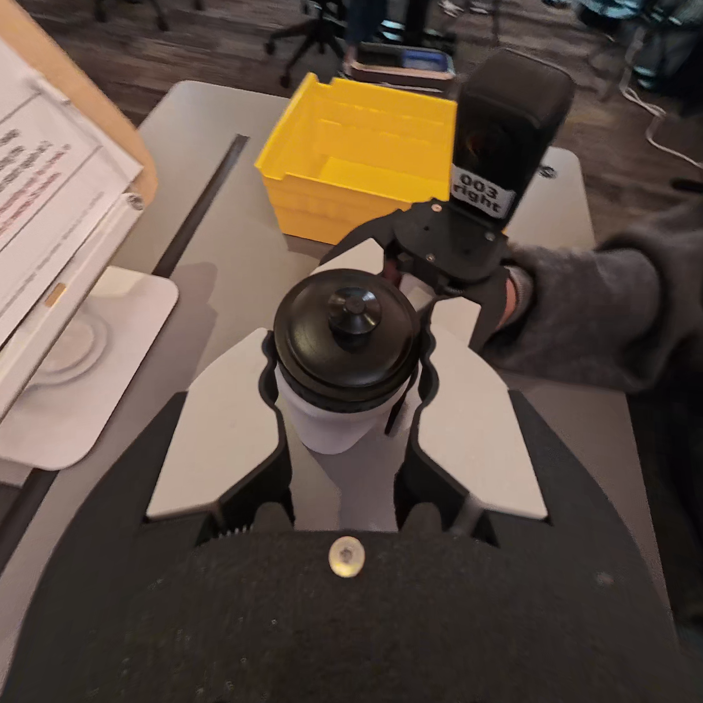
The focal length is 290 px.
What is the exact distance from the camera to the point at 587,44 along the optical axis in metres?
2.29

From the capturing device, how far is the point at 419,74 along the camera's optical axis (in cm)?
121.6

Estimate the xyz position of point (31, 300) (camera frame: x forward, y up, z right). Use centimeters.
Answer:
(20.1, 3.5, -21.8)

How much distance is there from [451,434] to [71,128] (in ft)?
1.13

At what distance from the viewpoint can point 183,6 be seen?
210.2 cm

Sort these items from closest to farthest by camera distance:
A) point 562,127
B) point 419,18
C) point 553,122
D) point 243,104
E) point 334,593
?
point 334,593
point 553,122
point 243,104
point 419,18
point 562,127

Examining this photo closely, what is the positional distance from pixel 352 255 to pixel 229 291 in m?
0.24

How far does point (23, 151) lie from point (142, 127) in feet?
1.30

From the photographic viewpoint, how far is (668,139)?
1809mm

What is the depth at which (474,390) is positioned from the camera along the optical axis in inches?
3.52

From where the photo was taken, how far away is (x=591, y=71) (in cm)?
211.1

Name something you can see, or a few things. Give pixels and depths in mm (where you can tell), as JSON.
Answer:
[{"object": "bottle", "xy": [323, 426]}, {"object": "lid", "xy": [347, 342], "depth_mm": 117}, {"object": "yellow bin", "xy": [362, 152], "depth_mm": 473}, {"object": "grey table", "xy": [229, 235], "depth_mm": 412}]

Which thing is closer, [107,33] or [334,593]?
[334,593]

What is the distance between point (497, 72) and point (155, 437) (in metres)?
0.18

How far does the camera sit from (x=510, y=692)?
0.04 meters

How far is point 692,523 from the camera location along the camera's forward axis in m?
0.30

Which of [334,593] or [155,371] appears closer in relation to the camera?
[334,593]

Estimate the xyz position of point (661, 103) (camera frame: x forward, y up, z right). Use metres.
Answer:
(1.976, 1.659, 2.074)
